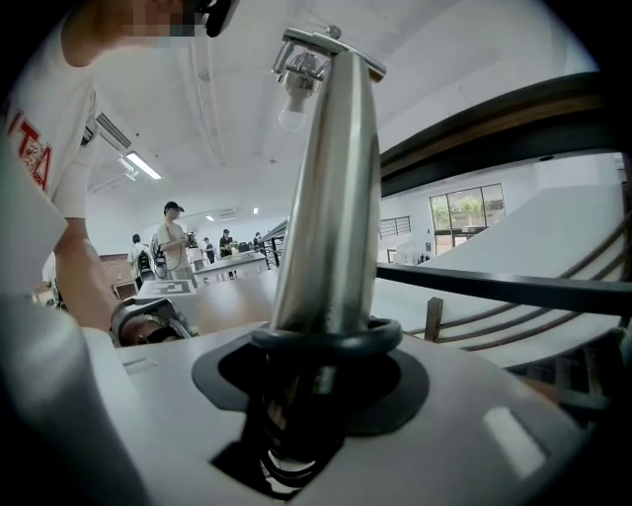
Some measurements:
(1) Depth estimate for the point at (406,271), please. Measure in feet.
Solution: 0.9
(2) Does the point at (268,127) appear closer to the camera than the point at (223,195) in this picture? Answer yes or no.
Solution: Yes
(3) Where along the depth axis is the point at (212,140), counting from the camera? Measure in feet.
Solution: 8.7
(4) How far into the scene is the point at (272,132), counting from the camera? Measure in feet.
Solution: 10.4
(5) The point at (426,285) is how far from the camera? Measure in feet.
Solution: 0.7
